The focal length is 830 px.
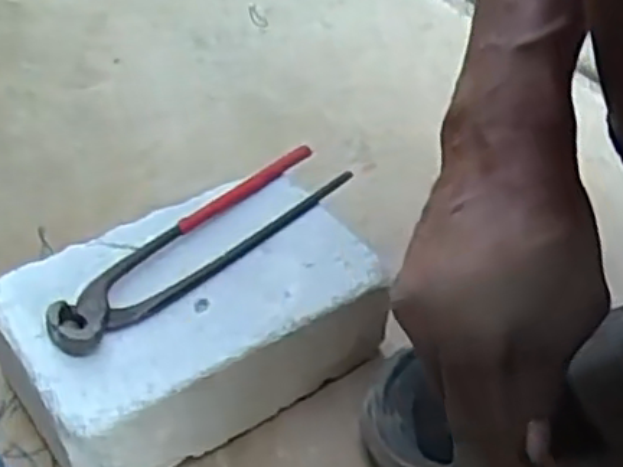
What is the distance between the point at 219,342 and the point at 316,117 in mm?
326

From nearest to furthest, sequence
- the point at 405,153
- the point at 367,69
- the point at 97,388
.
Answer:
the point at 97,388 → the point at 405,153 → the point at 367,69

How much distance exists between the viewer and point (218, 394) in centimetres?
43.6

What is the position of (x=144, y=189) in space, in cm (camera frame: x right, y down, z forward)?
(-12.9, -3.4, 64.7)

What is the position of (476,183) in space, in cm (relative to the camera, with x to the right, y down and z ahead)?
(5.9, -1.8, 29.1)

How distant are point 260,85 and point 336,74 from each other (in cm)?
7.4

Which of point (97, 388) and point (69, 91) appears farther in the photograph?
point (69, 91)

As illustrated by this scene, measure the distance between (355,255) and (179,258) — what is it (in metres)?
0.10

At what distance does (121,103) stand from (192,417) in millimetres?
363

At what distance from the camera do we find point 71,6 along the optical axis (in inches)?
33.30

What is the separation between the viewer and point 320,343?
1.548ft

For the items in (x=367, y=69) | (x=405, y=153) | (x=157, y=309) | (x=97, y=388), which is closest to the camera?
(x=97, y=388)

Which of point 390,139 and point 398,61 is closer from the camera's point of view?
point 390,139

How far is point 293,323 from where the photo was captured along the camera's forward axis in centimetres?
44.6

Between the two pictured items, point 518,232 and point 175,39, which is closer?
point 518,232

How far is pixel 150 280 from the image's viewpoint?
1.486 feet

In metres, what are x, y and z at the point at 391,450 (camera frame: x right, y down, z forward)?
(0.044, 0.118, 0.447)

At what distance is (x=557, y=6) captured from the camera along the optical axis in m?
0.31

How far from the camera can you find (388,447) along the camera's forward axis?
0.45 meters

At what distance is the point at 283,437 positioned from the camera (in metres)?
0.48

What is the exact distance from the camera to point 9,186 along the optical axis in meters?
0.64

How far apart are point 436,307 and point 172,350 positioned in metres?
0.20

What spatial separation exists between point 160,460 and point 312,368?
0.328 ft
